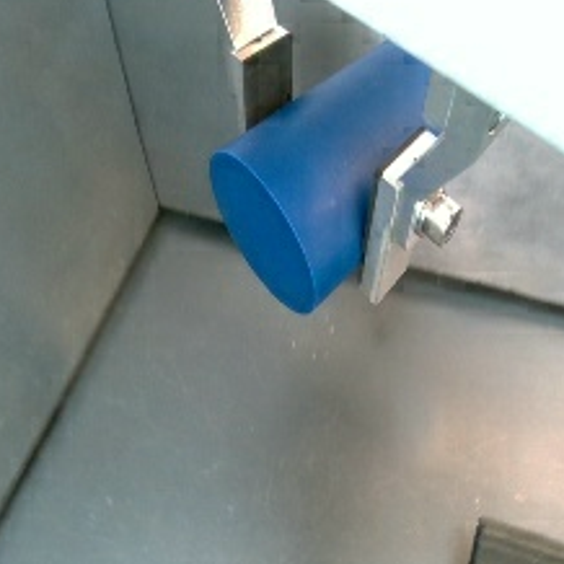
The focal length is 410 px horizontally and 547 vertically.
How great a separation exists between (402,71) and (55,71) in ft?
0.68

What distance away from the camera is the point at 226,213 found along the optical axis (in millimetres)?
152

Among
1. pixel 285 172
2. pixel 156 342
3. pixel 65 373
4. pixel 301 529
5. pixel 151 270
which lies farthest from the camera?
pixel 151 270

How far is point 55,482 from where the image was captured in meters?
0.20

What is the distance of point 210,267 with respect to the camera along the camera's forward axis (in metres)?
0.27

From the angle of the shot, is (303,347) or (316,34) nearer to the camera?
(303,347)

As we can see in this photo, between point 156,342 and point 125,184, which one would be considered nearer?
point 156,342

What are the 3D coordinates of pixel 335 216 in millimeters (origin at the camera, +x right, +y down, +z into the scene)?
(17, -15, 127)

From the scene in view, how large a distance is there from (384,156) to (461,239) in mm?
132

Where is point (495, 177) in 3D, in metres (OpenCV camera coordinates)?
(0.128, -0.047, 0.240)

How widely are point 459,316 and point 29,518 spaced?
9.61 inches

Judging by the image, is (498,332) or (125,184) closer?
(498,332)

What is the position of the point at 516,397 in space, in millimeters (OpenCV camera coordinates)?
(129, 48, 217)

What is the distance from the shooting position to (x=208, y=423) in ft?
0.70

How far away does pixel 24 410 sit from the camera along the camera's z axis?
0.660 ft

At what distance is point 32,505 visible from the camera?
194mm

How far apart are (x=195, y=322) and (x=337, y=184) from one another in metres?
0.14

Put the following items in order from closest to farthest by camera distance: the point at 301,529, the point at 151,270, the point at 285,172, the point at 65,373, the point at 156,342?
the point at 285,172 < the point at 301,529 < the point at 65,373 < the point at 156,342 < the point at 151,270

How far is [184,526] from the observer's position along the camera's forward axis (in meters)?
0.19

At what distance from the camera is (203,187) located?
0.28 meters

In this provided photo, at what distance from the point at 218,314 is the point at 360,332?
87 mm

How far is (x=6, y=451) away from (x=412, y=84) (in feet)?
0.71

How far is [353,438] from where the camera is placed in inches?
8.18
